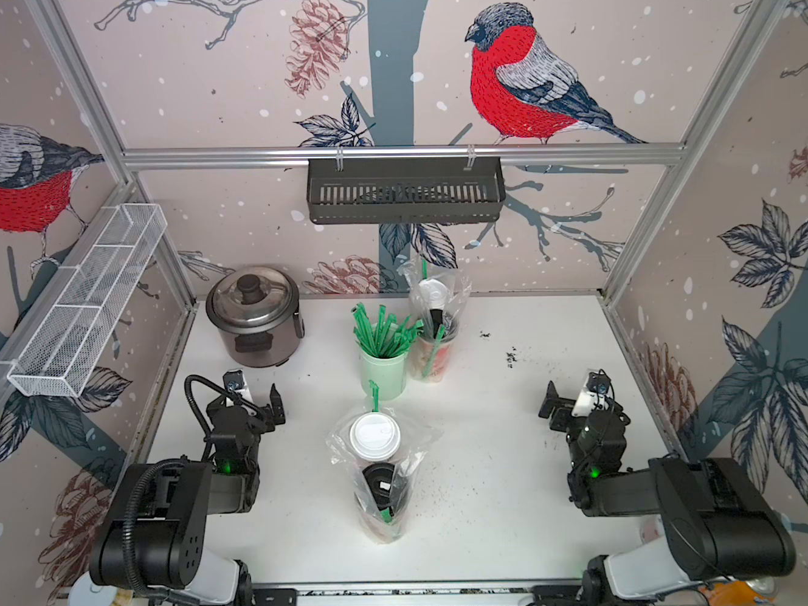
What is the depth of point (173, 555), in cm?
44.2
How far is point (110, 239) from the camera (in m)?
0.89
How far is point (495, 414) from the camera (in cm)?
100.0
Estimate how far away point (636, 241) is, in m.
1.12
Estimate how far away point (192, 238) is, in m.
1.13
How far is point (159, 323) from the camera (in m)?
1.19
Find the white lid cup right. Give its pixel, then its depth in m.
(436, 291), 0.996 m
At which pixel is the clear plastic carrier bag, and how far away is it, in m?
(438, 293), 0.992 m
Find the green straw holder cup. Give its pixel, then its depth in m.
(389, 373), 0.964 m
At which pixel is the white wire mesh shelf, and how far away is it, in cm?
(125, 233), 93.1 cm
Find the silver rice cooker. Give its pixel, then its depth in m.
(258, 317), 0.938 m
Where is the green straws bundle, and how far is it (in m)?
(386, 337), 0.980 m
